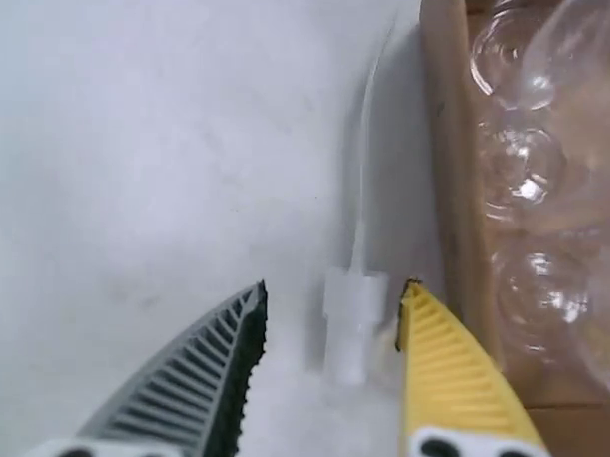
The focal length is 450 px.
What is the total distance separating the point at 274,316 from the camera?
18.1 cm

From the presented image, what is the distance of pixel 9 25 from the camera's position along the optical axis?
8.72 inches

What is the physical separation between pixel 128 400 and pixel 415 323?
0.222 feet

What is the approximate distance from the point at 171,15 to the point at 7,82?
0.09 meters

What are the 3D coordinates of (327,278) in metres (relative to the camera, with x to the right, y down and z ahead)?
(0.009, 0.020, 0.175)

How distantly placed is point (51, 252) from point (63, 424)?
0.242 ft

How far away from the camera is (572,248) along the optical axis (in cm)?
15.9

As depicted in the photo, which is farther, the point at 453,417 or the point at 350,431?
the point at 350,431

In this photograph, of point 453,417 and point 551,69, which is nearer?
point 453,417

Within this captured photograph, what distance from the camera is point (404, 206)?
177 millimetres

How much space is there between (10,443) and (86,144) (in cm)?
13.5

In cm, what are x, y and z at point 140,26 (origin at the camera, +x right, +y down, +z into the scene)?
(-7.6, -9.3, 20.8)

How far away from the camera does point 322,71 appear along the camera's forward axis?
19.1 centimetres

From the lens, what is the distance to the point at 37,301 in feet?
0.65

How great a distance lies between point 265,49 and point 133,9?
0.07m

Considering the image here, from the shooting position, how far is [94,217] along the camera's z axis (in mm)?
199

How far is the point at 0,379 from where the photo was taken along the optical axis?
19.8 centimetres

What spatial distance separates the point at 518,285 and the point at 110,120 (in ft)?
0.60

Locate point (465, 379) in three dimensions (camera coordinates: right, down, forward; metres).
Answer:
(0.033, 0.031, 0.092)

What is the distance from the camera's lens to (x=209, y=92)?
0.653ft

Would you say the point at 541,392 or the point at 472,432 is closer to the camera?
the point at 472,432
